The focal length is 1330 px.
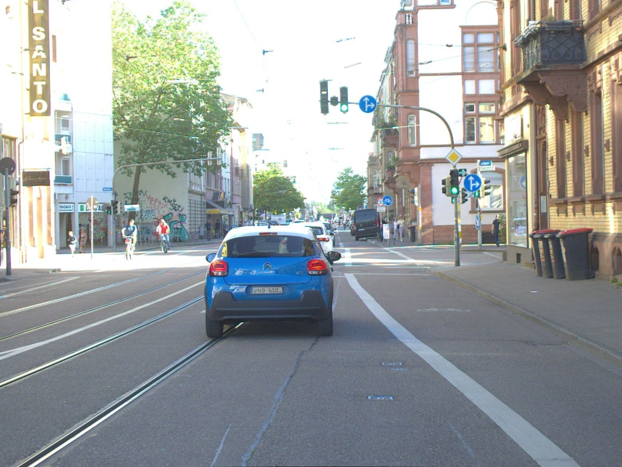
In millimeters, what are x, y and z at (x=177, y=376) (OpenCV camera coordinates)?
(-1364, 1454, 13603)

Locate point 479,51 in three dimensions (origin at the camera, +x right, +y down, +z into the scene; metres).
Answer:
(9.65, -10.33, 76.06)

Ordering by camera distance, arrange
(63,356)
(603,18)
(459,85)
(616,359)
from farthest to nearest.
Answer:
(459,85) → (603,18) → (63,356) → (616,359)

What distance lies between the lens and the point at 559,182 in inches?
1413

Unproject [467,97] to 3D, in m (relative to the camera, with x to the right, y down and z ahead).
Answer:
(8.93, -7.67, 75.83)

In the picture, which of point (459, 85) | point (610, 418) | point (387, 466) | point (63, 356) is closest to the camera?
point (387, 466)

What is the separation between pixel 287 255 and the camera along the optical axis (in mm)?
16964

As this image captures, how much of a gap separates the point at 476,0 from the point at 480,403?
66.5 metres

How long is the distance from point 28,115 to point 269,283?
120 feet

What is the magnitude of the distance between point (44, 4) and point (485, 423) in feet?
148

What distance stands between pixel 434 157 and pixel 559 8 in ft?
134

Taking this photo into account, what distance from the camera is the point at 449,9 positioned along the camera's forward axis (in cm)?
7575

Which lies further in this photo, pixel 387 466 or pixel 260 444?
pixel 260 444

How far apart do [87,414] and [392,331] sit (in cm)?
846

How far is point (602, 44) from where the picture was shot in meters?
28.5

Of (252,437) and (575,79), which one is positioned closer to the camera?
(252,437)

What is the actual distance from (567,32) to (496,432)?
801 inches

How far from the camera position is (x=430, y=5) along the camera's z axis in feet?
249

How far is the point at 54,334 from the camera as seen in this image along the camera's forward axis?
19.2m

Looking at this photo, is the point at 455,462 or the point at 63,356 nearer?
the point at 455,462

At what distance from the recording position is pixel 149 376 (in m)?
13.6

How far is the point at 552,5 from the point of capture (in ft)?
116

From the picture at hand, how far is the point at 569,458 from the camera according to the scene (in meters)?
8.71
